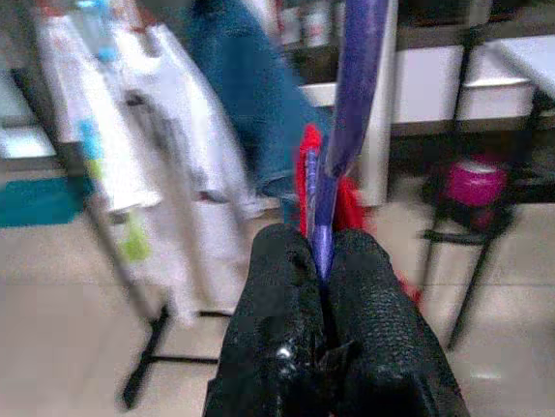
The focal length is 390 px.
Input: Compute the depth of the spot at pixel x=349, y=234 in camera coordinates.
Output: Somewhere near 84 mm.
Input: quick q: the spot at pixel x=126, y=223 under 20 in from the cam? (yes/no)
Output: No
